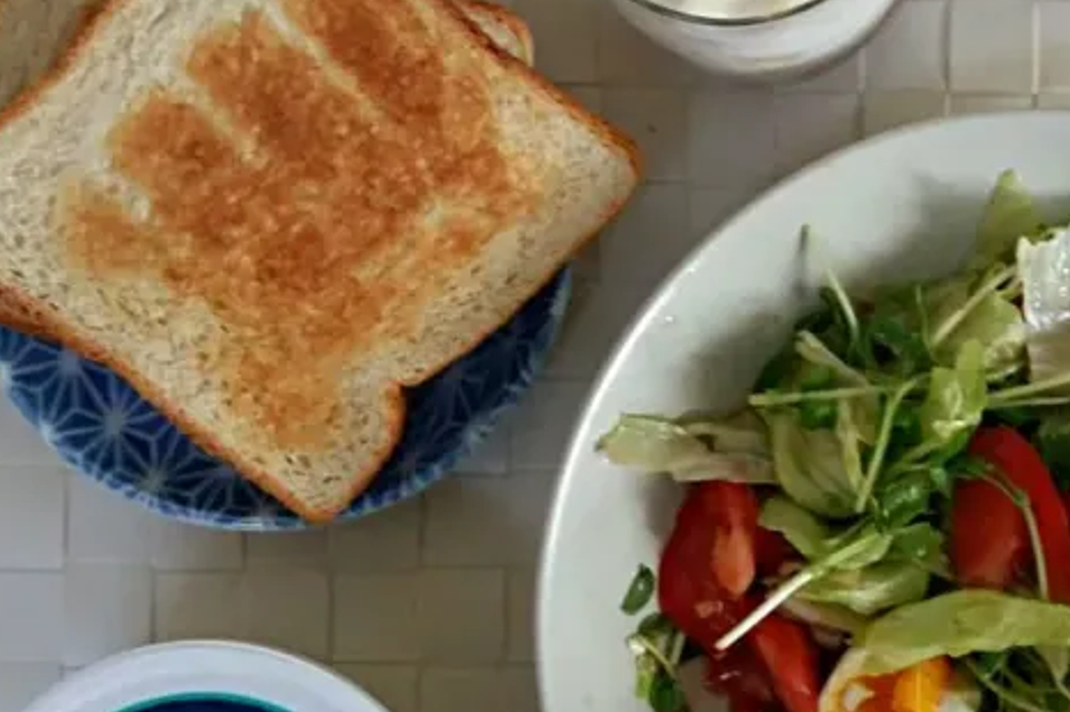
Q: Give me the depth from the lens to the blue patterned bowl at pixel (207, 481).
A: Along the camera's viewing axis, the blue patterned bowl at pixel (207, 481) is 57.8 cm out.
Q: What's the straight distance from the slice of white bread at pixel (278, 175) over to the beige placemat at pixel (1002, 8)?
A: The distance of the slice of white bread at pixel (278, 175) from the beige placemat at pixel (1002, 8) is about 16.5 cm.
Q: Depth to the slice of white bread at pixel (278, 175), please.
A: From where the picture was taken, the slice of white bread at pixel (278, 175) is about 56.0 cm away.
